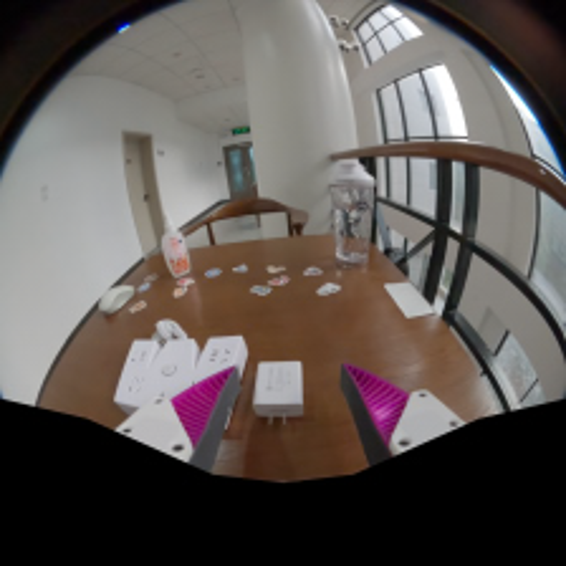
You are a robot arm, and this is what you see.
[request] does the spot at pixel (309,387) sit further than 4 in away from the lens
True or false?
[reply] true
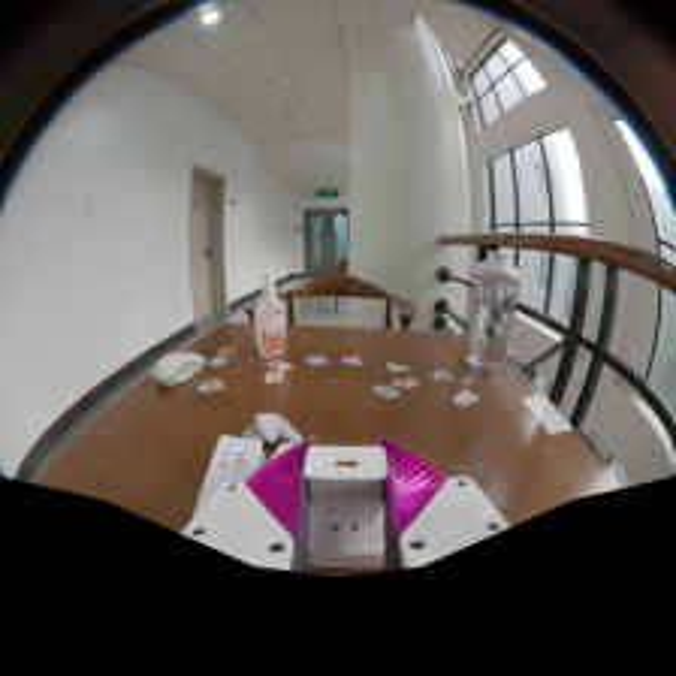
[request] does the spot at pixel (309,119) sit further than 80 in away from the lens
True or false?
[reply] true
